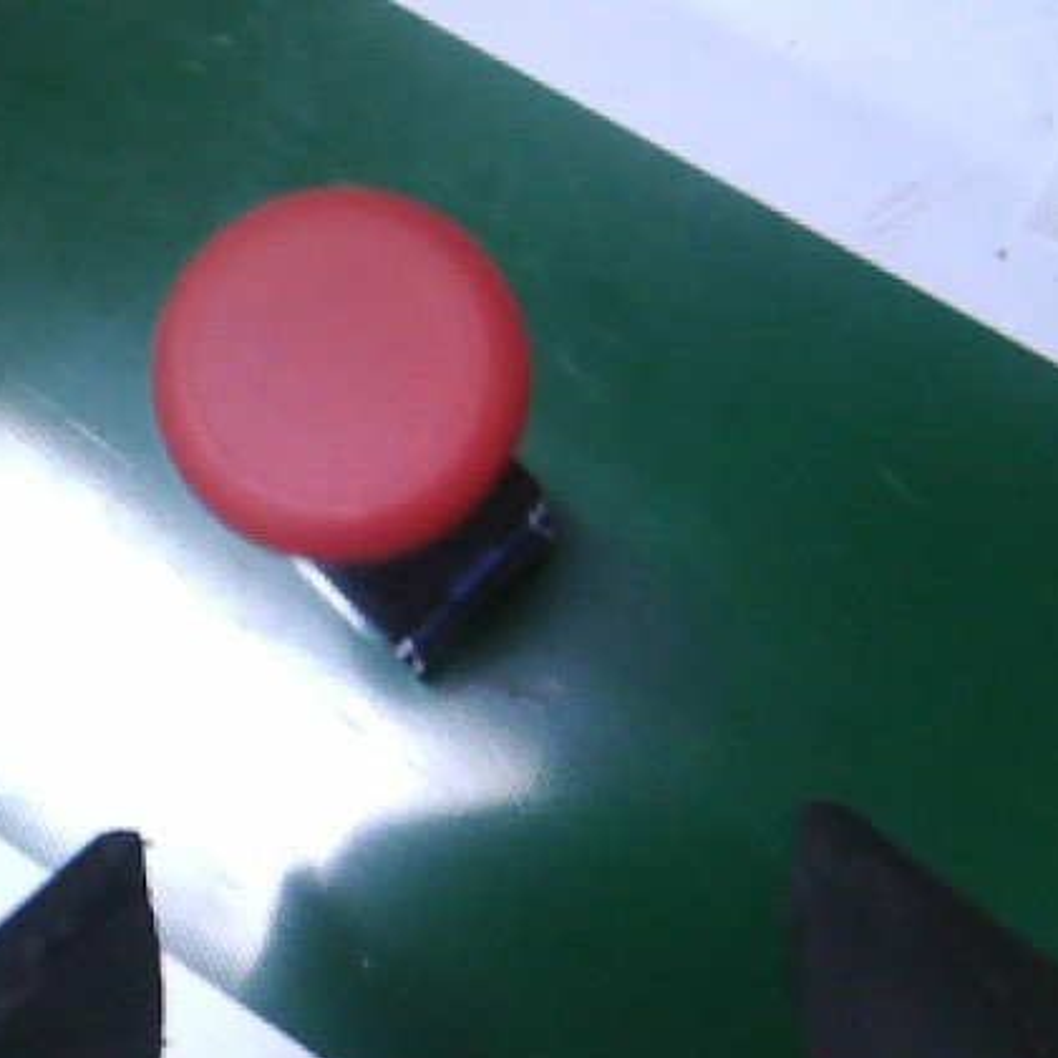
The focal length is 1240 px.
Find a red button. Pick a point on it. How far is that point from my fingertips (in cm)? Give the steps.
Where the fingertips would meet: at (492, 915), depth ~ 11.7 cm
Red button: at (343, 353), depth ~ 11.6 cm
Ahead = object depth - fingertip depth = 11.6 - 11.7 = -0.1 cm
Right of the fingertips ~ -1.4 cm
Down from the fingertips ~ -5.3 cm
Straight-line distance = sqrt(ahead**2 + right**2 + down**2) = sqrt((-0.1)**2 + (-1.4)**2 + (-5.3)**2) = 5.5 cm
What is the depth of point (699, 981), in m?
0.183
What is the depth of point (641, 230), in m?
0.207
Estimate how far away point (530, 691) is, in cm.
19.2
